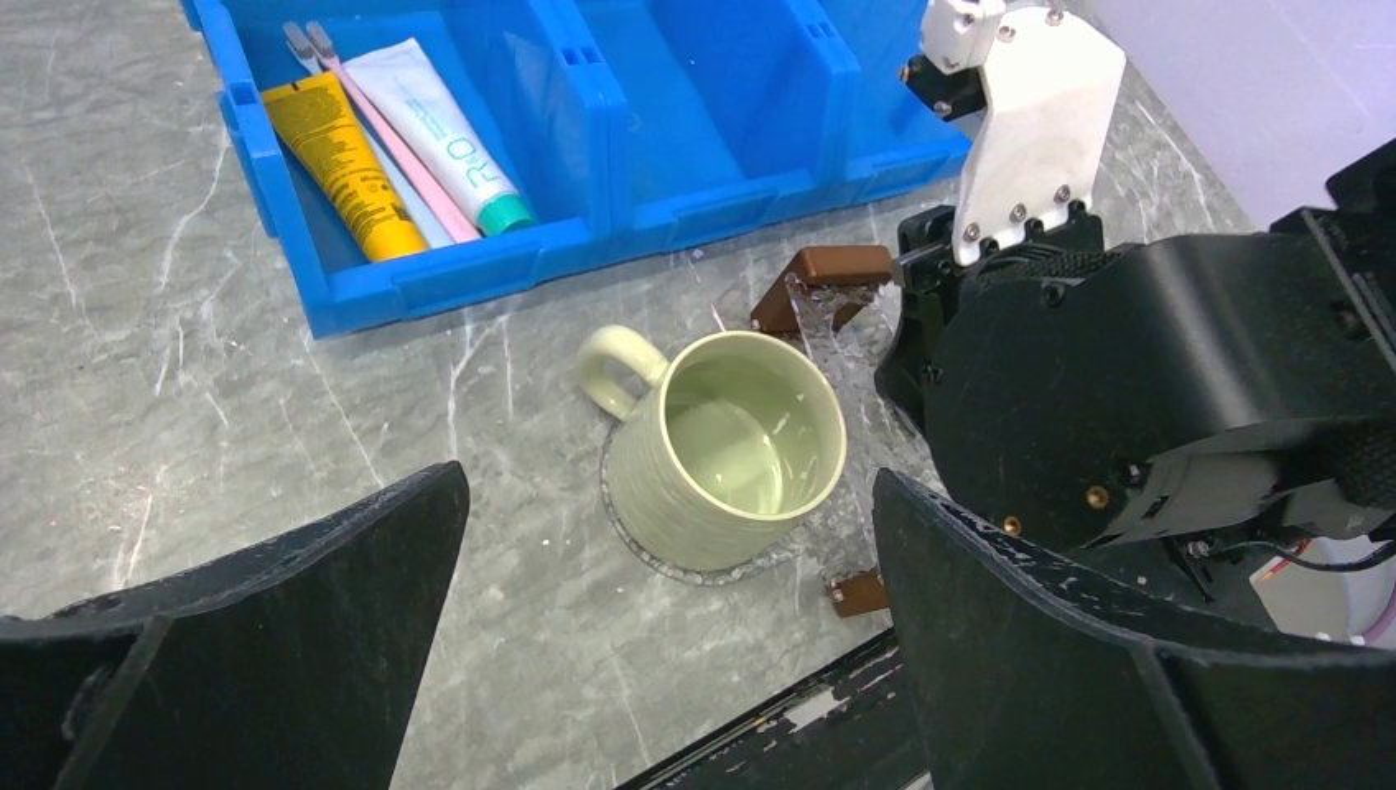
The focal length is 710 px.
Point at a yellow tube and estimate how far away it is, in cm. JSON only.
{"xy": [343, 165], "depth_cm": 37.3}
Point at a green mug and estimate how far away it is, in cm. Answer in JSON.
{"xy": [736, 443], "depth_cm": 41.1}
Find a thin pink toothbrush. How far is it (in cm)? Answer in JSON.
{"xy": [407, 160], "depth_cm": 40.6}
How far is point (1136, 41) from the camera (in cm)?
74.8
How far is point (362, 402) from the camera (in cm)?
35.7
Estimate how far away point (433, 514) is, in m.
0.130
